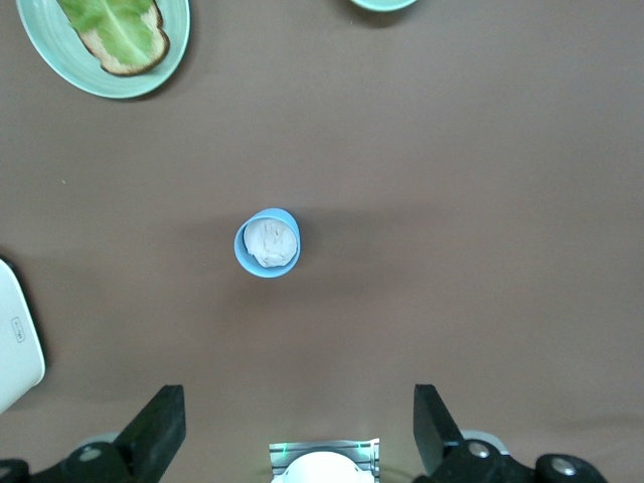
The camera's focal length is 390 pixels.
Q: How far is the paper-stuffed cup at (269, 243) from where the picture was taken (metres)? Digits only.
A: 0.512
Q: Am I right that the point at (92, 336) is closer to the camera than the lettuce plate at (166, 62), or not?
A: No.
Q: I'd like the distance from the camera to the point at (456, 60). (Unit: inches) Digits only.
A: 19.9
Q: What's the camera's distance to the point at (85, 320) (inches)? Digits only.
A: 23.8
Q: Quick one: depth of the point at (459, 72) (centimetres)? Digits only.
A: 51.0
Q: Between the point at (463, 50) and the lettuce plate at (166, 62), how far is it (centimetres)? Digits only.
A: 38.0
